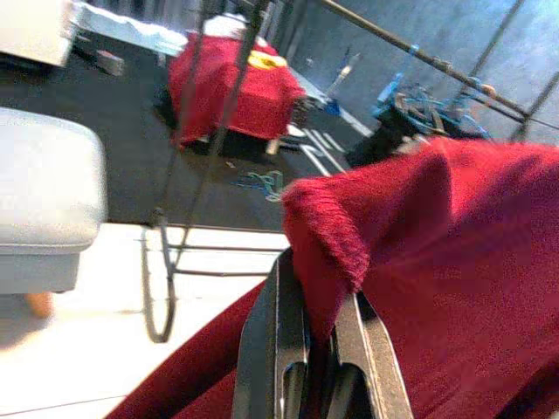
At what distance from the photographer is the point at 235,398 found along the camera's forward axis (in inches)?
2.55

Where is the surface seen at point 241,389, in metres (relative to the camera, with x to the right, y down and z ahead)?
(-0.007, 0.033, 0.065)

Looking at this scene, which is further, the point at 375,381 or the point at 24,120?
the point at 24,120

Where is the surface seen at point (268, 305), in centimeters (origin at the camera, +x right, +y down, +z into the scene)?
(-0.3, 2.0, 7.3)

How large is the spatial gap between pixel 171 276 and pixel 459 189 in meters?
0.951

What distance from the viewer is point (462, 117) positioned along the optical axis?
1.046m

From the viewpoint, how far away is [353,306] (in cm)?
7.3

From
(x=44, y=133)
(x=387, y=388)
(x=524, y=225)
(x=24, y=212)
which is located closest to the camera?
(x=387, y=388)

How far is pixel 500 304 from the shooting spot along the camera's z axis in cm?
12.0

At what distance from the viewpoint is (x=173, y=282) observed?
971mm

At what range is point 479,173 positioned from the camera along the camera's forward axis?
9.8 cm

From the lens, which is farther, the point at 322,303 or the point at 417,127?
the point at 417,127

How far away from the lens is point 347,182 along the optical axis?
7.8cm

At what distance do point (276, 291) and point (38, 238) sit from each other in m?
0.776

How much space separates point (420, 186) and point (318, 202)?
2.4cm

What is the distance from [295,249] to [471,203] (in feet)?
0.176

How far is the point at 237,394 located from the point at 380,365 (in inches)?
1.06

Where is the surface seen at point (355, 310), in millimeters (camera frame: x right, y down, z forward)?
(15, 21, 72)

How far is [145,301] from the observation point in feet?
3.413

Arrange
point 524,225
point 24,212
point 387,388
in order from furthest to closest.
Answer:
point 24,212
point 524,225
point 387,388

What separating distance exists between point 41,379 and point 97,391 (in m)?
0.122

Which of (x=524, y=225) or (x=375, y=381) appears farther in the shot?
(x=524, y=225)

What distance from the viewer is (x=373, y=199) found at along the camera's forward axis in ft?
0.249
